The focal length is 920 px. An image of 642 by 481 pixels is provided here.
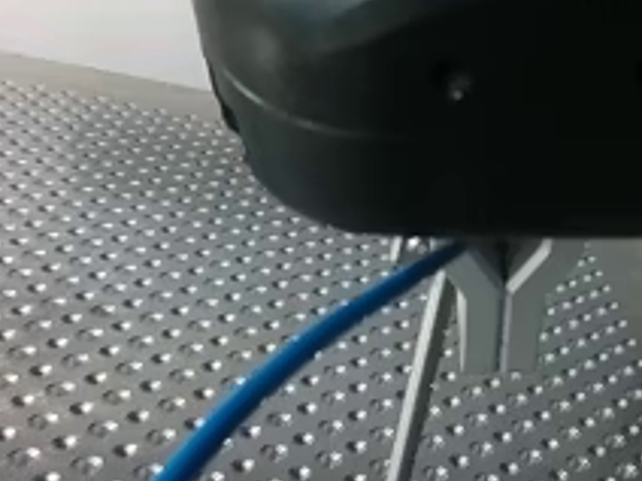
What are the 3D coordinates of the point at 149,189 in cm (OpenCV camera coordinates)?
(-9.4, -2.8, 53.2)

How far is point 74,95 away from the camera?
651mm

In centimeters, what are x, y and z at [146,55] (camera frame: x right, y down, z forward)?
(-20.6, -22.0, 115.7)

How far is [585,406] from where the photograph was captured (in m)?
0.39

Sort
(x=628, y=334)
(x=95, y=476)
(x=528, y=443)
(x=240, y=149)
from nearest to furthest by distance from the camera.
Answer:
(x=95, y=476) < (x=528, y=443) < (x=628, y=334) < (x=240, y=149)

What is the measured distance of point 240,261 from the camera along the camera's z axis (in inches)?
18.60

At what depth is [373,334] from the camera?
0.42 m

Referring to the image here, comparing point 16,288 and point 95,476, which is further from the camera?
point 16,288

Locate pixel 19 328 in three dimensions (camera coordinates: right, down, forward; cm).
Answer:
(-11.9, 3.6, 38.4)

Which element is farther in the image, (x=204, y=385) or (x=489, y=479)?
(x=204, y=385)

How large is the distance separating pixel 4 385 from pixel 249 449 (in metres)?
0.09

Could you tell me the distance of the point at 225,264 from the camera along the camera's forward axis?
0.46 m

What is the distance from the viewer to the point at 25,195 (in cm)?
49.9

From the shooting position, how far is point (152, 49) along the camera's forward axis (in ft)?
3.79

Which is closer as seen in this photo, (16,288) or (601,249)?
(16,288)

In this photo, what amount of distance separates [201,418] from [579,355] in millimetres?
191

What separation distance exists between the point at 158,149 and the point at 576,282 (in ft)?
0.88

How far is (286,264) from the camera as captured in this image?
0.47m

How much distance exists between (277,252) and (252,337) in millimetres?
89

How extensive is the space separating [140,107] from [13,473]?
0.39 m

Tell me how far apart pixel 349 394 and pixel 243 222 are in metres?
0.17

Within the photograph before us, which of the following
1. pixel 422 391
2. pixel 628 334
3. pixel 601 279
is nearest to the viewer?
pixel 422 391

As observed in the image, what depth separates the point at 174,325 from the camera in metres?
0.40
